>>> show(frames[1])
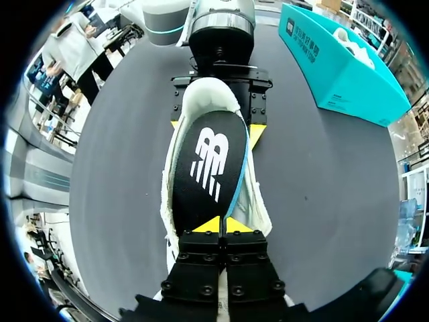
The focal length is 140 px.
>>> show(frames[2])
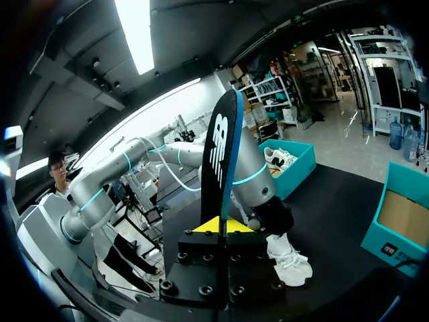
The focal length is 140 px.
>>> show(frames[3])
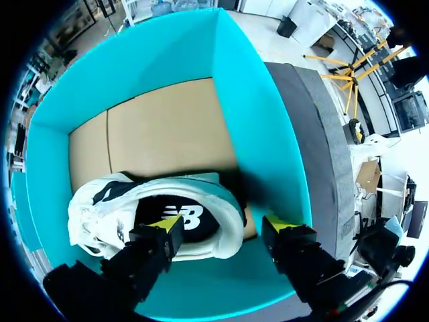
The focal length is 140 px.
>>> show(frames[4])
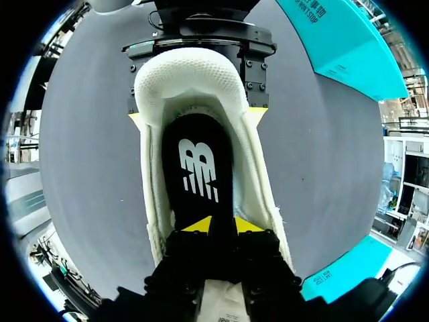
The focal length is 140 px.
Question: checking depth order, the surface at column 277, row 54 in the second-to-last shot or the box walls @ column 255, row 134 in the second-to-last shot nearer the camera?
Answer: The box walls @ column 255, row 134 in the second-to-last shot

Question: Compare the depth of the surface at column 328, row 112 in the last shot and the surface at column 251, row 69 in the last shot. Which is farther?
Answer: The surface at column 328, row 112 in the last shot

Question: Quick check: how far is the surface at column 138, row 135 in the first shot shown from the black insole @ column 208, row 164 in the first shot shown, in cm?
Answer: 20.1 centimetres

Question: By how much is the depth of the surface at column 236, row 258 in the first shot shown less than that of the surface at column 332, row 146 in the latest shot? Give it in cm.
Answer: 10.7 centimetres

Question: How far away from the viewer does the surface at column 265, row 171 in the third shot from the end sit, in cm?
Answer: 30.9 centimetres

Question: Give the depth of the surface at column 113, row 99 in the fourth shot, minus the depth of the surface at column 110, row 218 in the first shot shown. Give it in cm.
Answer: -6.2 centimetres

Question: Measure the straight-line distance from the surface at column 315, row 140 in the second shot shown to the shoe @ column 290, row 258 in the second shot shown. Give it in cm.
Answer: 265.2 centimetres

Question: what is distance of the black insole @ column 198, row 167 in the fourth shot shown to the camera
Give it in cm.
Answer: 11.8 centimetres

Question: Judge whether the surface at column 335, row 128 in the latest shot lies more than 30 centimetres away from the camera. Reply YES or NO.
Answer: NO

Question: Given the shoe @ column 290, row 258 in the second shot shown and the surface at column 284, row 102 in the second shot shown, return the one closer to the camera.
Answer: The shoe @ column 290, row 258 in the second shot shown

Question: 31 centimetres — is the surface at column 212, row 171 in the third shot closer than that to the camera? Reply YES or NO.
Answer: YES

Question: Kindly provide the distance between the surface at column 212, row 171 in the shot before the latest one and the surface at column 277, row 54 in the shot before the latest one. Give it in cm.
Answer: 172.7 centimetres

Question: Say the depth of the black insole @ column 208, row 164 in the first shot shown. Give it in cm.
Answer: 11.3 centimetres

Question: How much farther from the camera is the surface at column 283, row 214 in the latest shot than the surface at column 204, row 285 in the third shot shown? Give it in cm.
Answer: 6.4 centimetres

